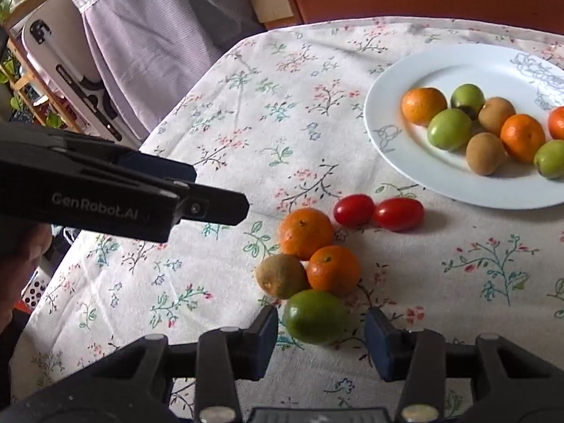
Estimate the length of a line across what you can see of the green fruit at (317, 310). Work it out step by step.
Physical size ≈ 2.5 cm
Opposite edges: (310, 344), (322, 291)
Size in the image = √((322 − 310)² + (344 − 291)²) = 54 px
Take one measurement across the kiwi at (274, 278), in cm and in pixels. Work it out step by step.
Physical size ≈ 2.8 cm
Opposite edges: (259, 286), (302, 265)
Size in the image = √((302 − 259)² + (286 − 265)²) = 48 px
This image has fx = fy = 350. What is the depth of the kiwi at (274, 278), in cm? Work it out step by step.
Distance from the camera = focal length × physical size / size in the image = 350 × 2.8 / 48 = 20.4 cm
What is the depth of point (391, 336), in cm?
10.1
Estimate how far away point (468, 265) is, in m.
0.185
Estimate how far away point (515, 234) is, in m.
0.186
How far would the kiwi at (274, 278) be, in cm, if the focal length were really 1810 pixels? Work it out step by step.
Distance from the camera = focal length × physical size / size in the image = 1810 × 2.8 / 48 = 105.6 cm
